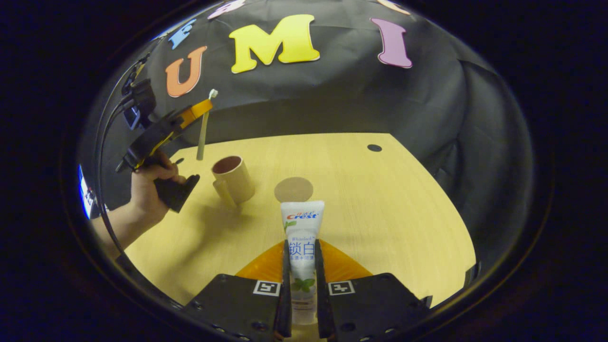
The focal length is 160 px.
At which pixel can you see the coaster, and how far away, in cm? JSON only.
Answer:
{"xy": [293, 189], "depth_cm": 36.7}

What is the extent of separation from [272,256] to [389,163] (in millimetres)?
446

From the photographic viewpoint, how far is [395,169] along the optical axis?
39.9 centimetres

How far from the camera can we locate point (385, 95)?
0.45 m

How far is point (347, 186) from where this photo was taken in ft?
1.19

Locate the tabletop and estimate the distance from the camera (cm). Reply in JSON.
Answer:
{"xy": [380, 213], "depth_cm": 28.7}

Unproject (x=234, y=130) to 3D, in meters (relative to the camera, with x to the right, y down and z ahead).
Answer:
(-0.303, -0.220, 0.581)

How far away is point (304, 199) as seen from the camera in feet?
1.11

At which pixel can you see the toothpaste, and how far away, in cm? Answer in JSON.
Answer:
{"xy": [302, 237], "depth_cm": 13.6}

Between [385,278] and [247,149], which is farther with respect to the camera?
[247,149]

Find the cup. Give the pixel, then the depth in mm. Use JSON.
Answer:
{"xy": [232, 179], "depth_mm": 292}

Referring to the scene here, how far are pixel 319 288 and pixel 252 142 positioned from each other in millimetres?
612

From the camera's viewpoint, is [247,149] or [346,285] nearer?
[346,285]

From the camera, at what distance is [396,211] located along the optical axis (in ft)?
0.94

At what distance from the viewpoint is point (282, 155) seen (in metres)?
0.49

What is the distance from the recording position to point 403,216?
0.889 ft

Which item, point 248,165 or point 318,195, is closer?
point 318,195

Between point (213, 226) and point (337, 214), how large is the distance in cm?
27.7

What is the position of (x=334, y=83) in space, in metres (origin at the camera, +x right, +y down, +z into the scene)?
(0.102, -0.369, 0.440)

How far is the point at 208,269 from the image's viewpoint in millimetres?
197

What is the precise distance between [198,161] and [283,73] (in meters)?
0.51
